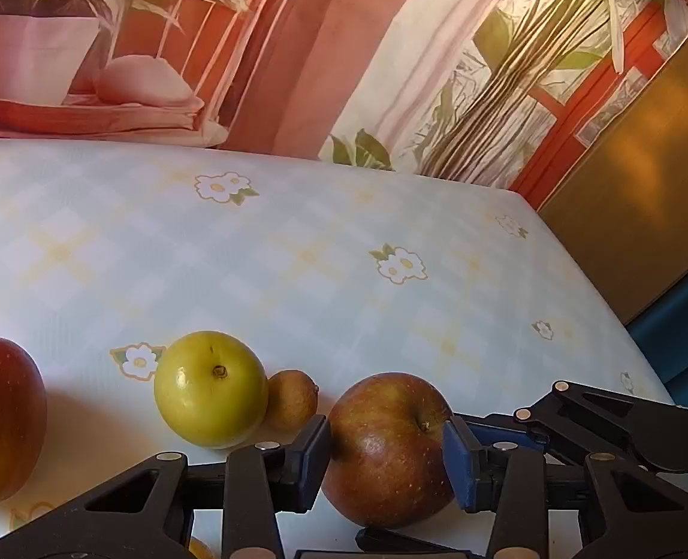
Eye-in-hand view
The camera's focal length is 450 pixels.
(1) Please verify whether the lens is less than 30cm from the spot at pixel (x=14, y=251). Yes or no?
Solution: yes
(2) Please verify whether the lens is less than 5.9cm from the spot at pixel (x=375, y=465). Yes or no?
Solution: no
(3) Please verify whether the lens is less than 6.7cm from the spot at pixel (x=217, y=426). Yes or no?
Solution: no
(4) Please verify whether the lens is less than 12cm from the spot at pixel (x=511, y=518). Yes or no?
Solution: yes
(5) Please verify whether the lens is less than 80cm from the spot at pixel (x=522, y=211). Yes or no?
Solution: yes
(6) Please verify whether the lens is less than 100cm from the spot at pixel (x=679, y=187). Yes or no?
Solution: yes
